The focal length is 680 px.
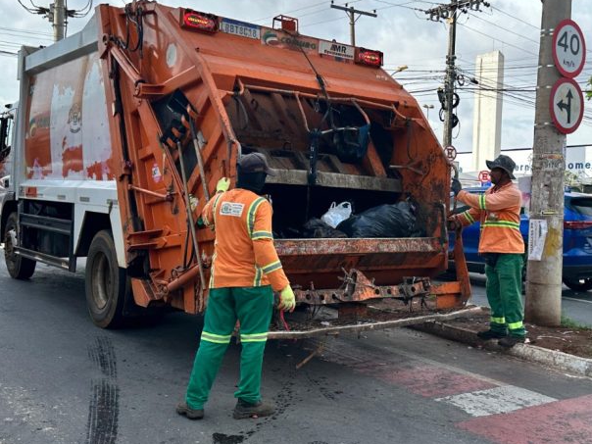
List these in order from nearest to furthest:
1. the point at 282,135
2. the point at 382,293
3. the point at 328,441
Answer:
the point at 328,441, the point at 382,293, the point at 282,135

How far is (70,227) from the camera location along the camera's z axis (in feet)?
23.7

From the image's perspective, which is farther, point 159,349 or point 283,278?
point 159,349

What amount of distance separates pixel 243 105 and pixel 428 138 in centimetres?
170

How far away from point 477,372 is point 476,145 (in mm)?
43271

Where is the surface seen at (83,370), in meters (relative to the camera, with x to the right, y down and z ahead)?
(-1.58, 1.11, 5.20)

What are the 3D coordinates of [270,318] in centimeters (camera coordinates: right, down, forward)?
(-16, 59, 422)

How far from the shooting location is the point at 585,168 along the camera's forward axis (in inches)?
1815

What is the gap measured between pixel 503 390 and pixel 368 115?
2.82 m

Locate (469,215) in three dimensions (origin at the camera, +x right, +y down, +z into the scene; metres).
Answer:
(1.56, -0.06, 6.01)

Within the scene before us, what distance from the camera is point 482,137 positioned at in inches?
1795

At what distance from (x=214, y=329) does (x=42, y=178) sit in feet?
16.0

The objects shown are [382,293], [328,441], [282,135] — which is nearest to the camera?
[328,441]

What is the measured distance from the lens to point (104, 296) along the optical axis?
21.7ft

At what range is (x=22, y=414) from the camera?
13.9ft

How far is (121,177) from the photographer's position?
5.93m

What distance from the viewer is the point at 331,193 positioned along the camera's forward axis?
21.3ft

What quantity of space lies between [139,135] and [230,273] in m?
2.15

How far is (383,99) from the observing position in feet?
20.4

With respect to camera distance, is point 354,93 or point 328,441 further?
point 354,93

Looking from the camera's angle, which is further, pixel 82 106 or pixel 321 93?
pixel 82 106

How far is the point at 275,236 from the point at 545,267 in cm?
269

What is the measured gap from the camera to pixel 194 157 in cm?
518
